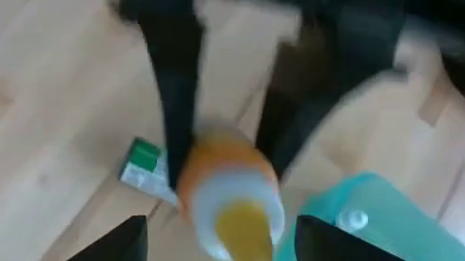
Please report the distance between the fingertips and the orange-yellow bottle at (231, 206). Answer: about 0.3 inches
